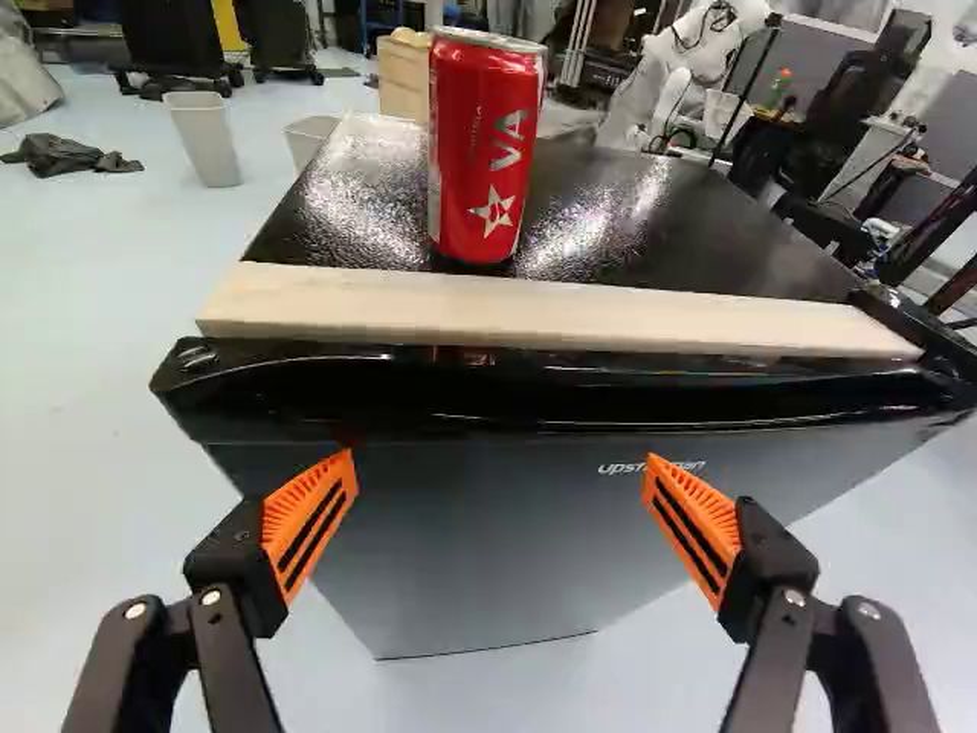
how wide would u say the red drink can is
54 mm

